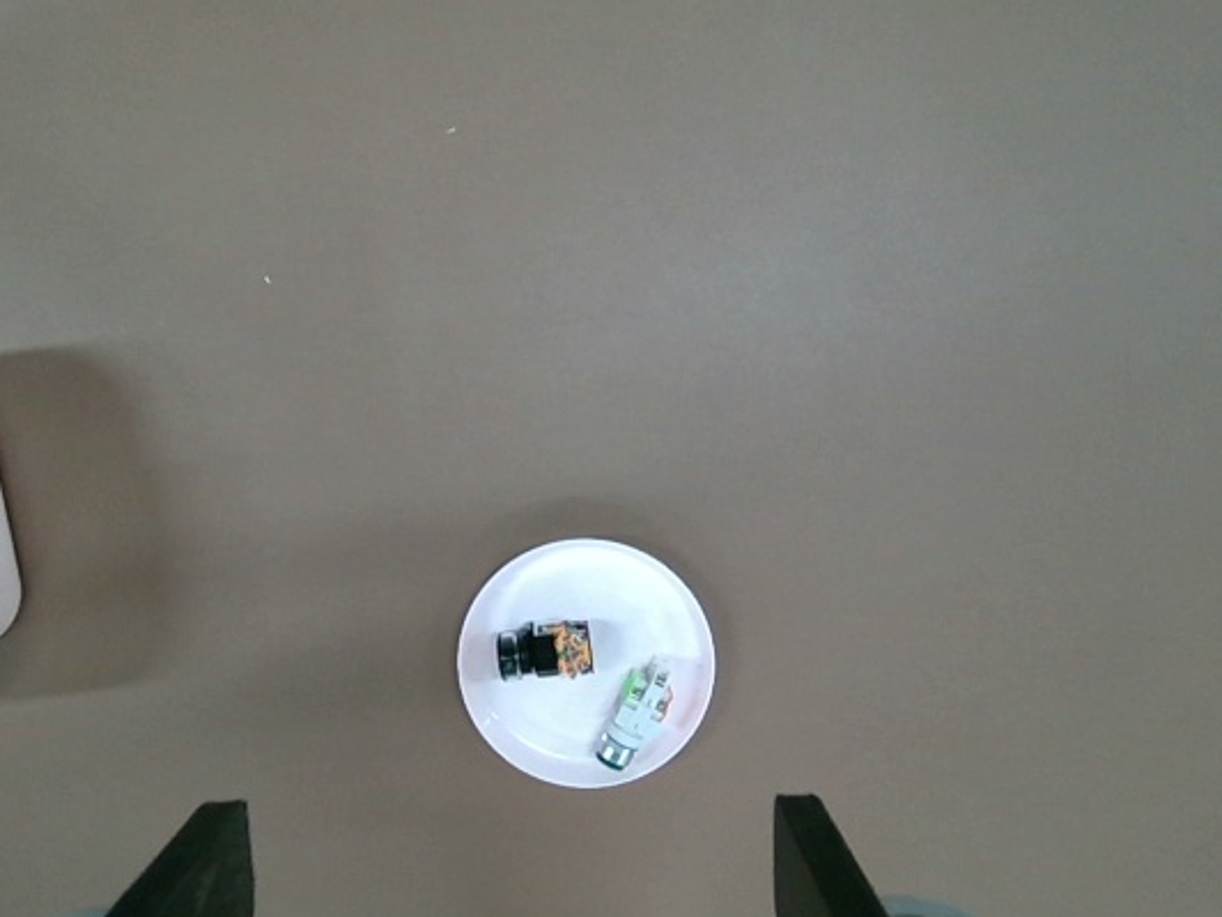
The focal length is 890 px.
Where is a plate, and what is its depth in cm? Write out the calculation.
Location: (543, 722)
Edge pixels: (458, 664), (713, 664)
Size in the image = 713 - 458 = 255 px
Actual size ≈ 18.4 cm
Distance from the camera = focal length * actual size / size in the image = 890 * 18.4 / 255 = 64.2 cm
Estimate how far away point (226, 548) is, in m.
0.66
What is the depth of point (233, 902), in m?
0.14
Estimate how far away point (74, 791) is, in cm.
68.4
